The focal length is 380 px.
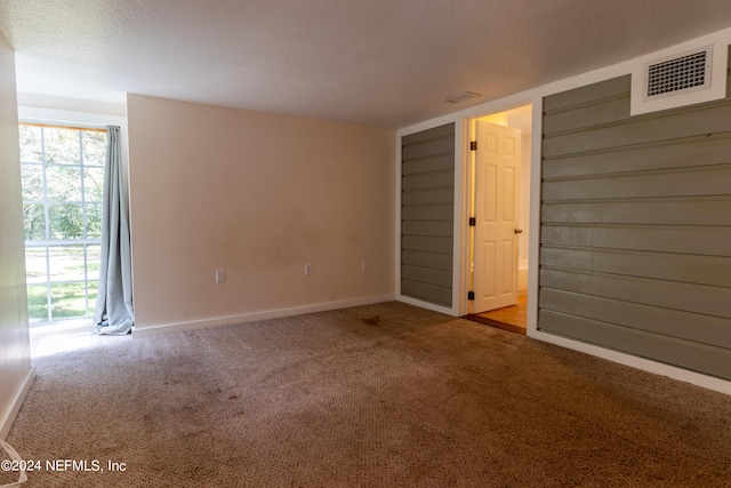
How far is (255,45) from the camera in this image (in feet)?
8.36

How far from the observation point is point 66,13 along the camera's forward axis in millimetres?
2152

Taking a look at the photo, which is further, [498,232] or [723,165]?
[498,232]

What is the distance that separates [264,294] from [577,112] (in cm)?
348

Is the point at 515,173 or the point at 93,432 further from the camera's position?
the point at 515,173

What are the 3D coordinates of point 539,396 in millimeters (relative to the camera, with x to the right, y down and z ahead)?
(1094, 954, 2418)

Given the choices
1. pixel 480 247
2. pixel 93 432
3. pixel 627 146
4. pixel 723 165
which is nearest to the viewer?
pixel 93 432

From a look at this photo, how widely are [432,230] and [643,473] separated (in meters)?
3.24

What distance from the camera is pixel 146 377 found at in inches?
107

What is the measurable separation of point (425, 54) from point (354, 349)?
2.36 m

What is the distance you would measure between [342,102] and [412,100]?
702mm

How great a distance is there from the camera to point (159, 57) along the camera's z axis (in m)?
2.74

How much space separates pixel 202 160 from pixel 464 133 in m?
2.77

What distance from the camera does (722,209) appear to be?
240 cm

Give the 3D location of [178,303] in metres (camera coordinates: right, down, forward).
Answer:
(-1.86, 0.59, 3.84)

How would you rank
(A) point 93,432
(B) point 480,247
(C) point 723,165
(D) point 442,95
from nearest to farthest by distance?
(A) point 93,432
(C) point 723,165
(D) point 442,95
(B) point 480,247

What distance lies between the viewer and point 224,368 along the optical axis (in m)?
2.88

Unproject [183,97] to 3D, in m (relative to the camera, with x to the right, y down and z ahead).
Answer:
(-1.74, -1.39, 3.67)

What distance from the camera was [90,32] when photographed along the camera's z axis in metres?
2.38

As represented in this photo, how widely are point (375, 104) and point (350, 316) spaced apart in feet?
7.57

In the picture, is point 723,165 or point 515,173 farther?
point 515,173

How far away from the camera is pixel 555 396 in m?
2.42

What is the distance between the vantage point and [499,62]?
285 centimetres
